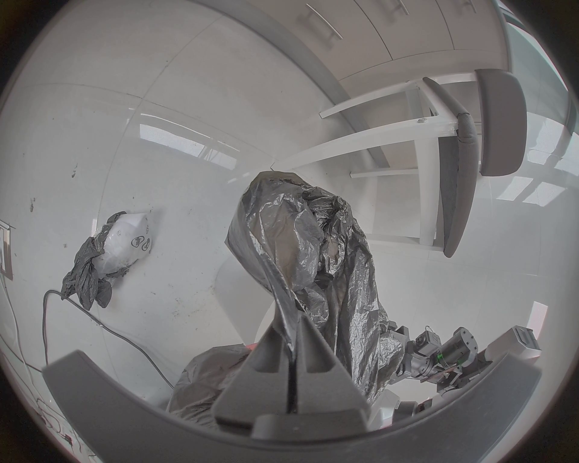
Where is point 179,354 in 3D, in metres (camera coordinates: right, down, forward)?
(-0.275, 0.311, 0.273)

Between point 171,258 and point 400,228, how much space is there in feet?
3.814

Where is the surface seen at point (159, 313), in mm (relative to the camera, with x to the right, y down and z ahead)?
(-282, 180, 250)

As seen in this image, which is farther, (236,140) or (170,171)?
(236,140)

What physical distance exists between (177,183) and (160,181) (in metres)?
0.035

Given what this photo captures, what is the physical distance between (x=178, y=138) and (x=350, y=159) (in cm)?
75.8

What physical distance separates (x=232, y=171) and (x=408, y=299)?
112.5 cm

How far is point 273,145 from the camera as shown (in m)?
0.416

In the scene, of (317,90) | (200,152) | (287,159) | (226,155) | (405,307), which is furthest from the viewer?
(405,307)

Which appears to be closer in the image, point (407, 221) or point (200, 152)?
point (200, 152)

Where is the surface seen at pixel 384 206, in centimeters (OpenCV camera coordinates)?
(67.8, -17.9, 99.5)

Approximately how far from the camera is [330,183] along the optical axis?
626mm

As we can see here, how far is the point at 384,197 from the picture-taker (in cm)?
100.3

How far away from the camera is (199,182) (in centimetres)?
29.8

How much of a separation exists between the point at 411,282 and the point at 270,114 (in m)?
1.115

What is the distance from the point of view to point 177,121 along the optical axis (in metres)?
0.242

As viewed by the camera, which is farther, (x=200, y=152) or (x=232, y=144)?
(x=232, y=144)

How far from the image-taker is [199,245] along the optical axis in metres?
0.312

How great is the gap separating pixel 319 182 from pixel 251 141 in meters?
0.304

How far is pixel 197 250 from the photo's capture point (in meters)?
0.310

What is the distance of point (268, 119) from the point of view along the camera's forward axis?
1.294ft

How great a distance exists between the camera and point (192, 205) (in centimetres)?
29.4

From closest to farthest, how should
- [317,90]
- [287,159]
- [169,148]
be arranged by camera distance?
[169,148]
[287,159]
[317,90]
